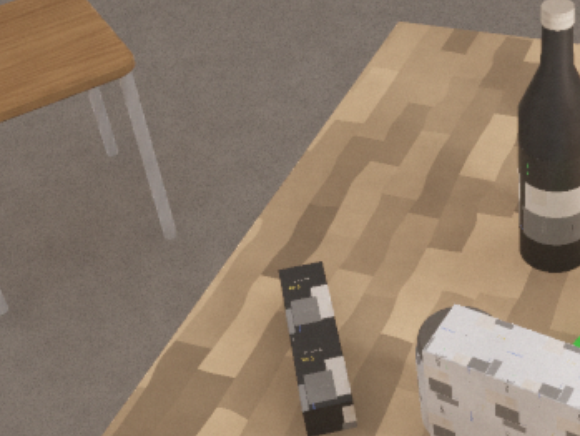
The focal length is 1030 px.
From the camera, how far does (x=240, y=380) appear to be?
1035 mm

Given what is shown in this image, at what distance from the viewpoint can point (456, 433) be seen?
0.81m

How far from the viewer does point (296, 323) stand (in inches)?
40.40

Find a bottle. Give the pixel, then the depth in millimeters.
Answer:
(555, 152), 973 millimeters

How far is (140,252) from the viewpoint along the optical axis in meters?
2.31

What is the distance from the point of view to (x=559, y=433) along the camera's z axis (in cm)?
73.4

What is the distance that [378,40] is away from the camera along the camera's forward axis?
283.9cm

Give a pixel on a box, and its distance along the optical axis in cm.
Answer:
[316,351], 99.4 cm
